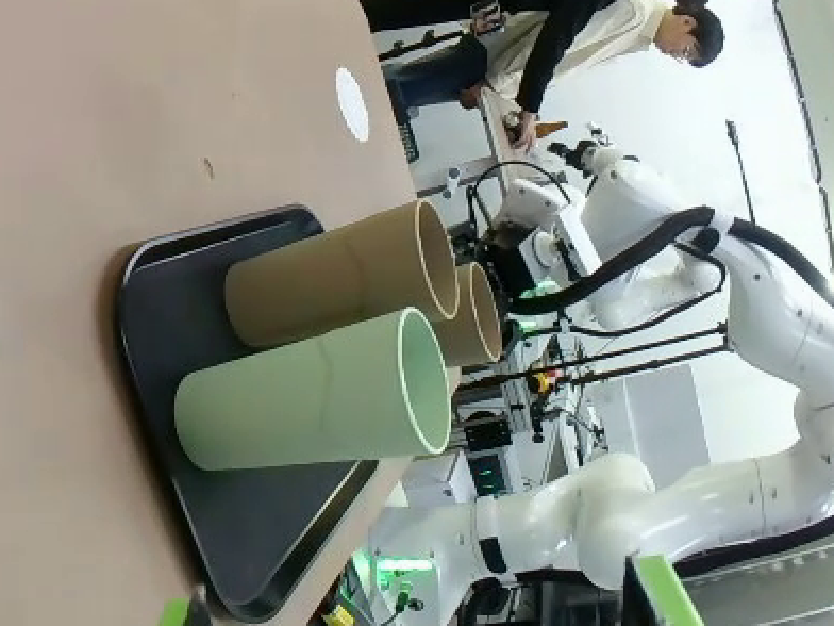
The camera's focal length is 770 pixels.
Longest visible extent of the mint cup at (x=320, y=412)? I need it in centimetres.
16.6 cm
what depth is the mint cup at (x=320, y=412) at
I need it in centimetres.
41.2 cm
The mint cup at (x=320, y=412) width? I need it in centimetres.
7.2 cm
